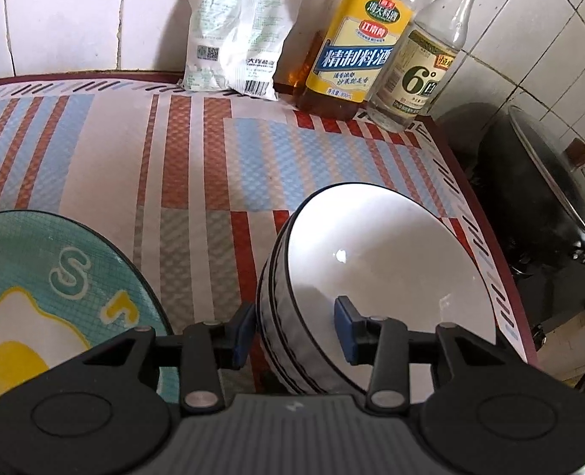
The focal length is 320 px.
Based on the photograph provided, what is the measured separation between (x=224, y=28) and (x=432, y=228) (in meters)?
0.260

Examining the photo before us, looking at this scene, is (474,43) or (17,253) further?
(474,43)

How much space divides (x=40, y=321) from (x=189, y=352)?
12.5 cm

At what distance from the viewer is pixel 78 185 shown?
206 mm

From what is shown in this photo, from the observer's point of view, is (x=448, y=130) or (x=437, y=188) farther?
(x=448, y=130)

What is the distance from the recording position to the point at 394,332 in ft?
0.282

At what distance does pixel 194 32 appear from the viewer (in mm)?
254

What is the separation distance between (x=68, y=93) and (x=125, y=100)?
7.2 cm

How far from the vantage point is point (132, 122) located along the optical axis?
0.254 m

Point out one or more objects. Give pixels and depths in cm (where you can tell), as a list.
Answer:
- striped mat (161, 162): 24.3 cm
- glass lid (556, 160)

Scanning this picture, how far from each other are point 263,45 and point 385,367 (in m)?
0.310

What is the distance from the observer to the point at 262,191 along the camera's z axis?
26.0cm

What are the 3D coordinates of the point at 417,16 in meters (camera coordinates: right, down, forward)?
(0.141, -0.247, 0.273)

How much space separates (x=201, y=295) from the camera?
0.199 metres

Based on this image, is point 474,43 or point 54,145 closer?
point 54,145

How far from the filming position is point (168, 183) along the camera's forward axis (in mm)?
235

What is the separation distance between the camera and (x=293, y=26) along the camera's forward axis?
29.5 centimetres

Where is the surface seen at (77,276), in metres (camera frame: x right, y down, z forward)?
(-0.119, 0.021, 0.146)
